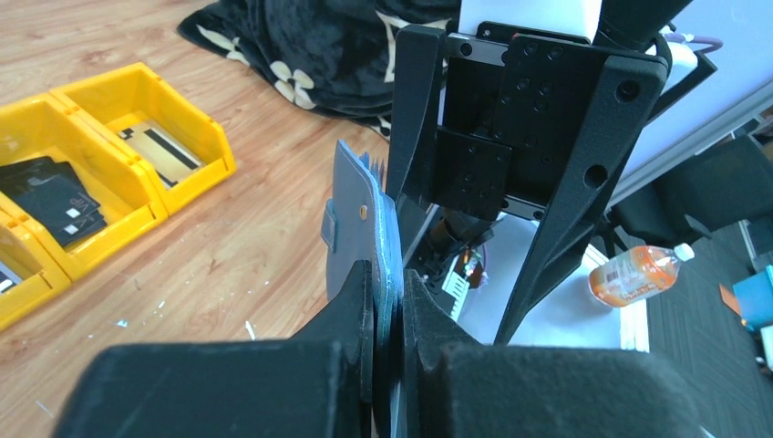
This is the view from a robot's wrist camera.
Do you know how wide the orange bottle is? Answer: 102 millimetres
